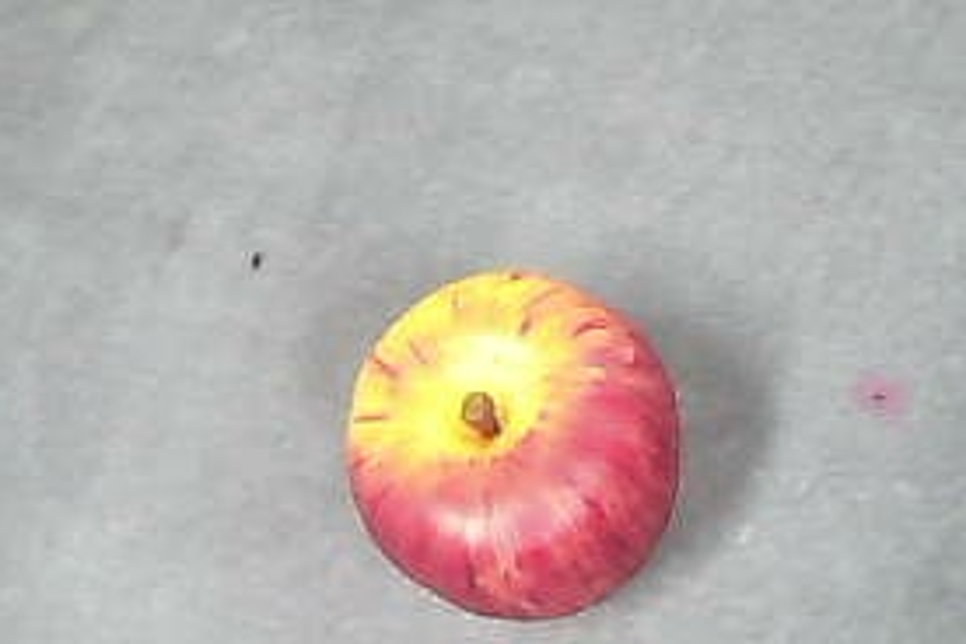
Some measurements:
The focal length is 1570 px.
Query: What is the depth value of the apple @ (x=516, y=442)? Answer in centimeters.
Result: It's 32.0 cm away.
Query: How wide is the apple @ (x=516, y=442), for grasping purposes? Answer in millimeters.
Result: It's about 68 mm across.
